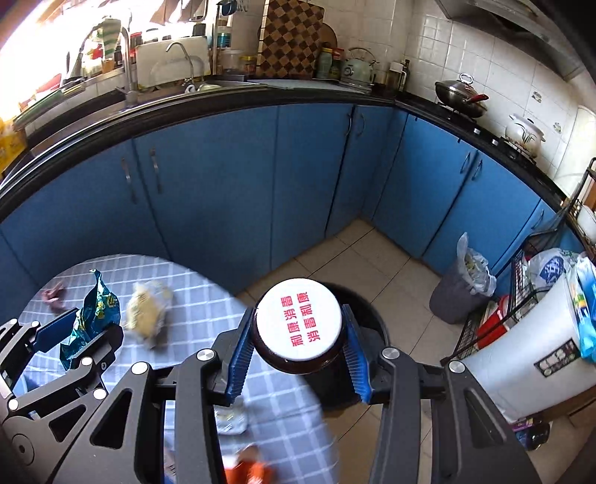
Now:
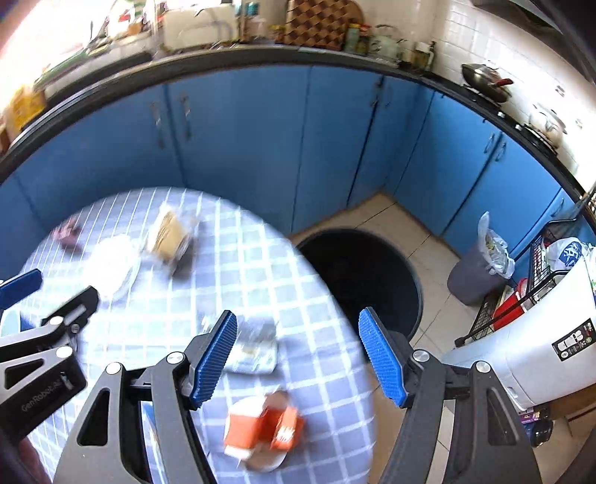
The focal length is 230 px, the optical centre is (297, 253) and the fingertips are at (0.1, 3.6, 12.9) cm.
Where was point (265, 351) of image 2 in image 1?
[236, 416]
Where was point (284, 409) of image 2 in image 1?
[254, 461]
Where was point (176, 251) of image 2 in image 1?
[153, 328]
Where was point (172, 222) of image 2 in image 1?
[147, 301]
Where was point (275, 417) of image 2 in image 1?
[247, 468]
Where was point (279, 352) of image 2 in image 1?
[249, 416]
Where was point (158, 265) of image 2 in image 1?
[139, 340]
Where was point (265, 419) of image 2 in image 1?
[239, 470]
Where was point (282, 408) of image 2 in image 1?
[254, 460]
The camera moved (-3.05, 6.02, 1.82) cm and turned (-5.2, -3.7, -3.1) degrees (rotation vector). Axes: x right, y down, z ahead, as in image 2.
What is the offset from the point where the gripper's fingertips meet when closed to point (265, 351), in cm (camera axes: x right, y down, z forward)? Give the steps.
In image 1: (236, 416)
Lens distortion: too large to triangulate
Depth by eye ≈ 18.6 cm
Right of the camera ≈ -2.9 cm
Down from the camera ≈ 8.6 cm
From the fingertips = (right, down, depth) − fingertips = (-2.9, 8.6, 18.6) − (0.1, 3.6, 12.9) = (-3.0, 5.0, 5.7) cm
Would closing now pinch that exact spot? no
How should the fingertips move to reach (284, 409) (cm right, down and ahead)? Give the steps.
In image 1: (254, 461)
Lens distortion: too large to triangulate
Depth by eye ≈ 15.1 cm
Right of the camera ≈ -1.1 cm
Down from the camera ≈ 12.4 cm
From the fingertips = (right, down, depth) − fingertips = (-1.1, 12.4, 15.1) − (0.1, 3.6, 12.9) = (-1.2, 8.8, 2.2) cm
Would closing now pinch that exact spot? no
